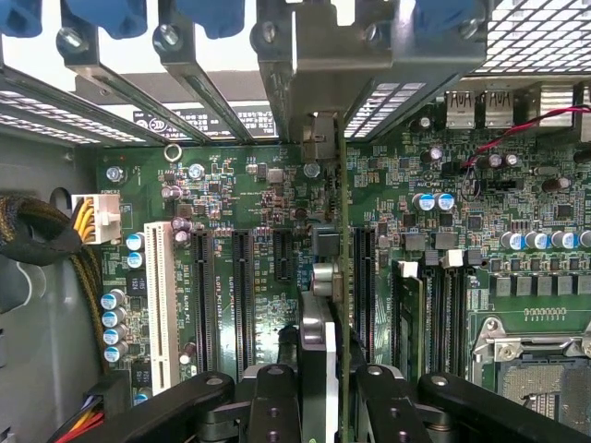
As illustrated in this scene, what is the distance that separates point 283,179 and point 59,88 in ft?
0.352

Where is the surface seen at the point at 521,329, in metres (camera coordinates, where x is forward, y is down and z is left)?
(0.188, 0.054, -0.118)

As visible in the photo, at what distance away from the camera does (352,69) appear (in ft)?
0.254

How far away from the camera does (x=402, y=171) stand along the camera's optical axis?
183 mm

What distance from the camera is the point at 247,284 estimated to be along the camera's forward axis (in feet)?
0.611

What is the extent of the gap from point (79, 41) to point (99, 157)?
12.2 cm

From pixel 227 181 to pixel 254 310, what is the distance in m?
0.068

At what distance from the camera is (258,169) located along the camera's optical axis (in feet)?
0.602

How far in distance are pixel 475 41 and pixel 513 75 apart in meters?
0.092

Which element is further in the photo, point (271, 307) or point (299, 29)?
point (271, 307)

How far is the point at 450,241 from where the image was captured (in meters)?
0.182

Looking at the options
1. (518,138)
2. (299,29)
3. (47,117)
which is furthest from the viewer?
(518,138)

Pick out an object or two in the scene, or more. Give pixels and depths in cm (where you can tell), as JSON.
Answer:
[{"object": "green motherboard", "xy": [278, 204], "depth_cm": 18.4}, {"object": "gpu", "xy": [323, 323]}]

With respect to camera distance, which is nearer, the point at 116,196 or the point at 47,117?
the point at 47,117

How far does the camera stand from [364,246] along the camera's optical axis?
0.178m

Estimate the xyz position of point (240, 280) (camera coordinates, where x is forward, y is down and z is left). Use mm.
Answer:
(186, 28, 28)

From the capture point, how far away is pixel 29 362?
0.147m

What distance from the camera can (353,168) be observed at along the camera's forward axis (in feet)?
0.600
